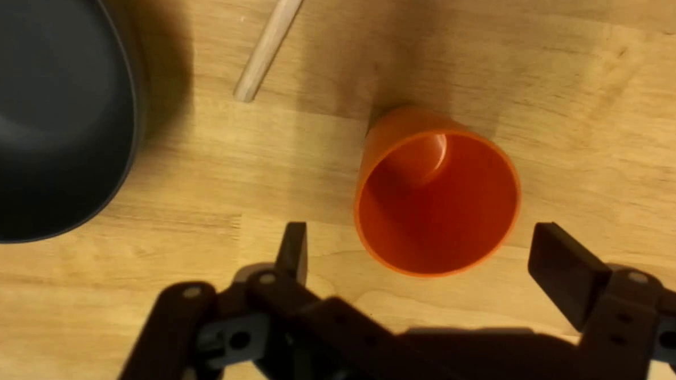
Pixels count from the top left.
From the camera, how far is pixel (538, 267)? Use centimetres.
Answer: 15.4 cm
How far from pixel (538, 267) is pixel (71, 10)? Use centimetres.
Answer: 26.6 cm
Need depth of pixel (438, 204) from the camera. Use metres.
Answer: 0.245 m
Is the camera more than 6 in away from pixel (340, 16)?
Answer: yes
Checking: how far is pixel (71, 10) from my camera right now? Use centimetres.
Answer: 23.2 cm
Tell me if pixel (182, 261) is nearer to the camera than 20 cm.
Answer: no
